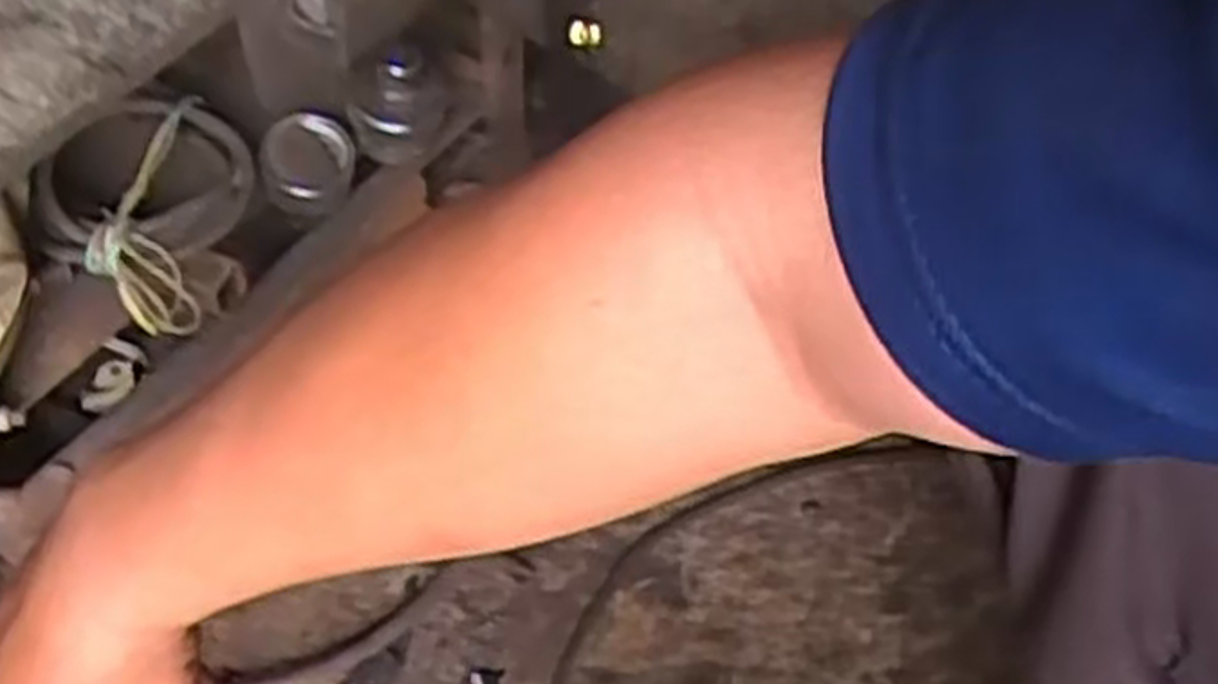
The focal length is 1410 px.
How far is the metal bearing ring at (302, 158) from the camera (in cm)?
76.9
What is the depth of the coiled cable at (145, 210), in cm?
74.1
